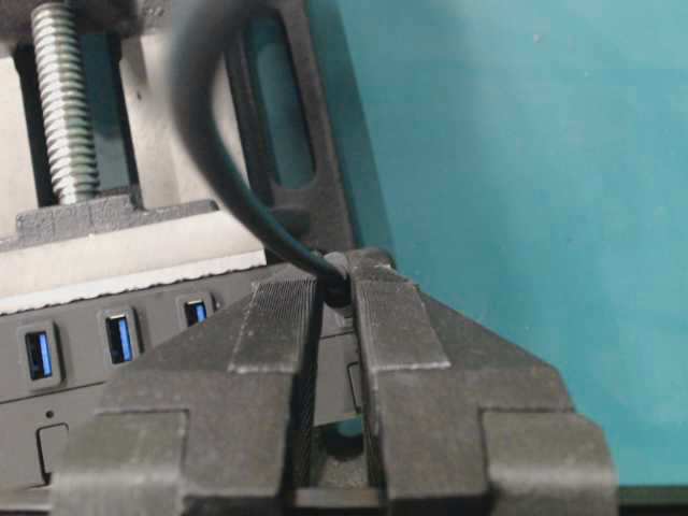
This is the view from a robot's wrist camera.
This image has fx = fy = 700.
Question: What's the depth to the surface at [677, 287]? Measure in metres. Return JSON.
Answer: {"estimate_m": 0.253}

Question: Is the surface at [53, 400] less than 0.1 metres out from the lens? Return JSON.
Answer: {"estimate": false}

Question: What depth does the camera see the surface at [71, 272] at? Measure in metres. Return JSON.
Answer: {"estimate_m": 0.187}

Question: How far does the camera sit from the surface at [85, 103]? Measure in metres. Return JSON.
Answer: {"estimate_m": 0.209}

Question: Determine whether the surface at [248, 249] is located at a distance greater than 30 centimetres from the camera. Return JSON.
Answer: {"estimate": false}

